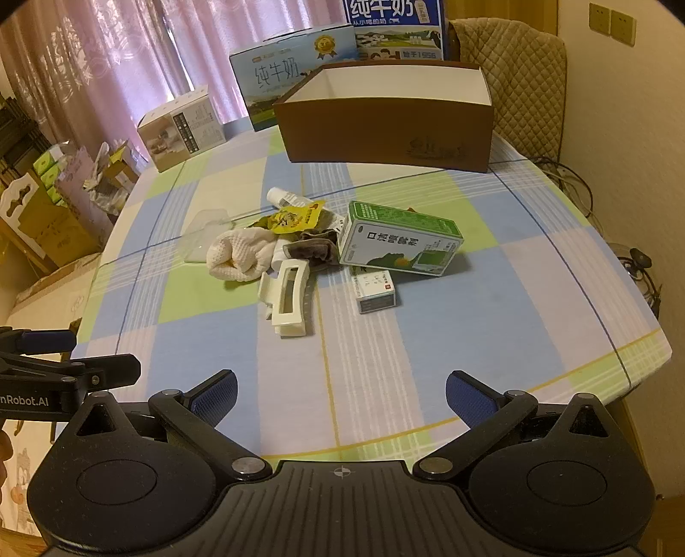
The spot at <384, 301> sits 313 millimetres from the camera.
Of the spot at <250, 40> and the spot at <192, 132>, the one nearer the lens is the spot at <192, 132>.
The spot at <304, 400> is more remote from the camera than the spot at <127, 427> by 226 millimetres.
The scene depth at the spot at <515, 99> is 717 millimetres.
From where the picture was taken, the spot at <312, 161> is about 521 millimetres away.
